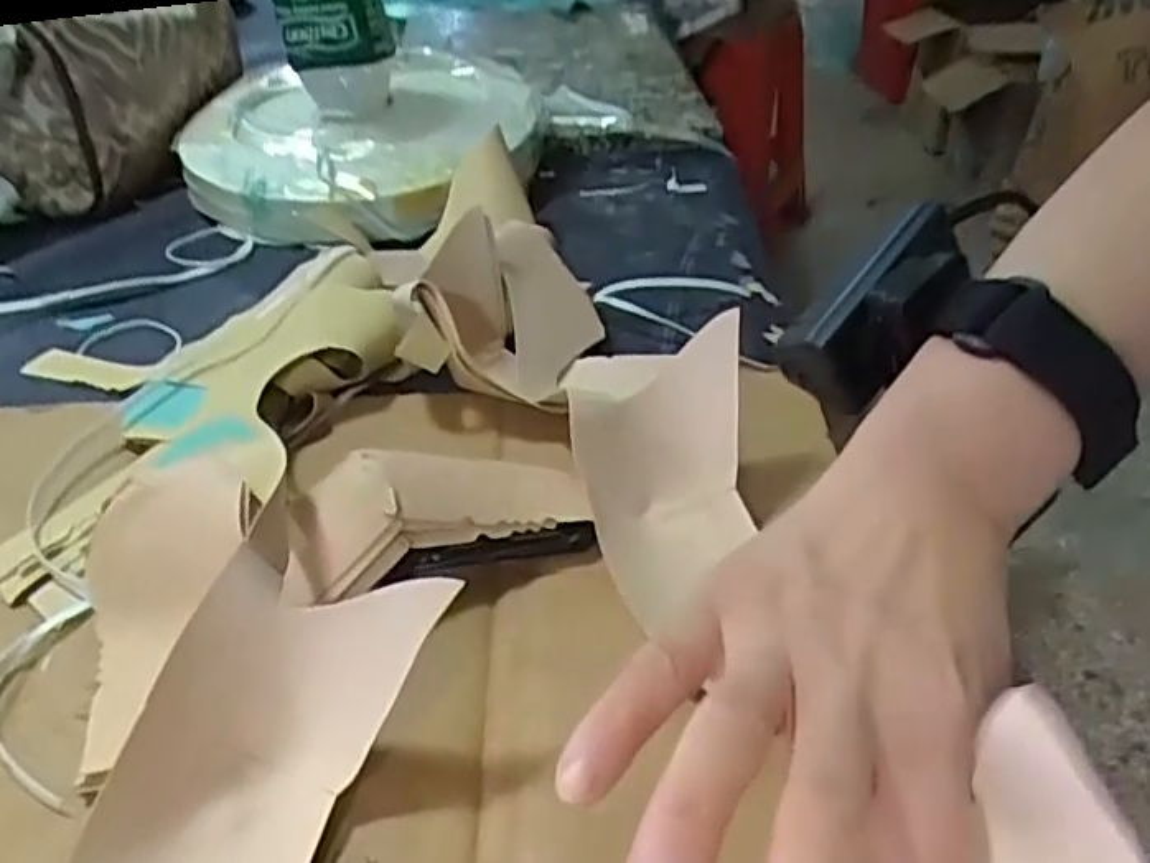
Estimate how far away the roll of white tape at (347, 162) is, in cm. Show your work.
Opposite edges: (174, 151), (541, 141)
Real span ≈ 25.6 cm
Apparent span = √((541 - 174)² + (151 - 141)²) = 367 px
Focal length ≈ 950 px
Distance from the camera = focal length × real span / apparent span = 950 × 25.6 / 367 = 66.3 cm
